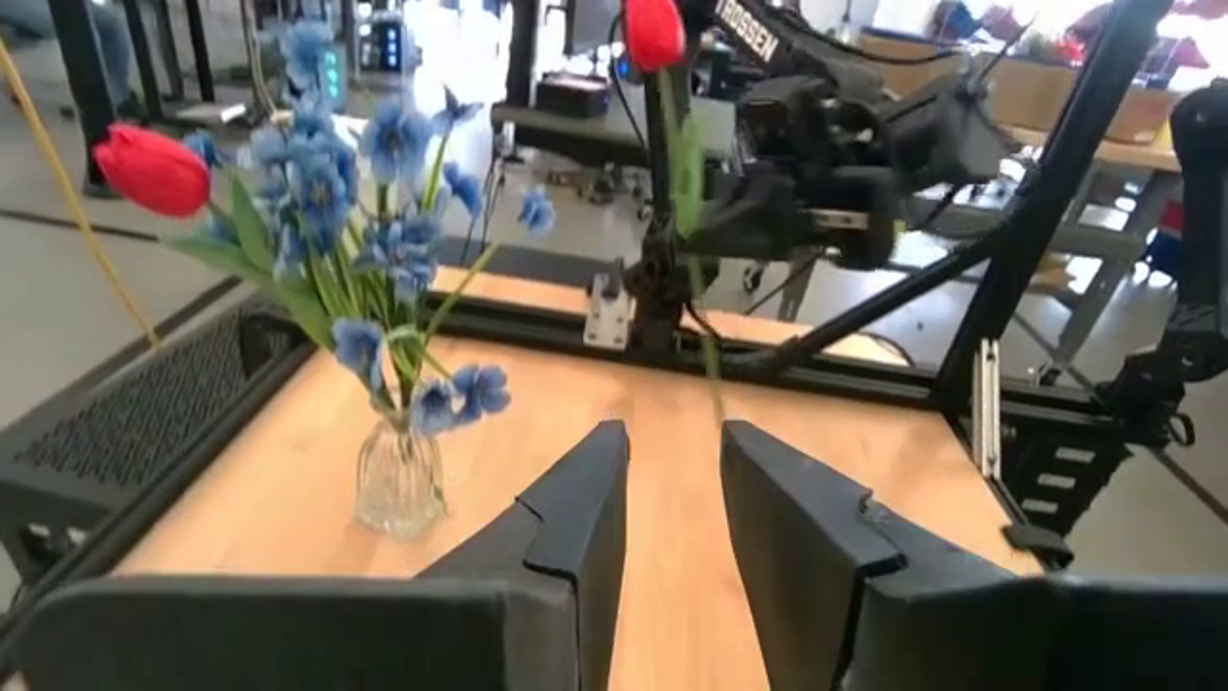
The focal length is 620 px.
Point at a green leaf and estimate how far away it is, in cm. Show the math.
Position in the image: (244, 217)
Edge pixels: (232, 177), (266, 271)
Apparent size = √((266 − 232)² + (271 − 177)²) = 100 px
True size ≈ 5.1 cm
Depth = focal length × true size / apparent size = 620 × 5.1 / 100 = 31.6 cm
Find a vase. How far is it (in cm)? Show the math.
Position in the image: (398, 505)
Edge pixels: (357, 478), (440, 478)
Apparent size = 440 − 357 = 83 px
True size ≈ 6.2 cm
Depth = focal length × true size / apparent size = 620 × 6.2 / 83 = 46.3 cm
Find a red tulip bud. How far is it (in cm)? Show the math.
Position in the image: (156, 171)
Edge pixels: (139, 203), (165, 137)
Apparent size = √((165 − 139)² + (203 − 137)²) = 71 px
True size ≈ 3.4 cm
Depth = focal length × true size / apparent size = 620 × 3.4 / 71 = 29.7 cm
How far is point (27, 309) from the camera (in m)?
2.273
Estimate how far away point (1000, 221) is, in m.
0.663
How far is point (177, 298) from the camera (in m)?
2.526
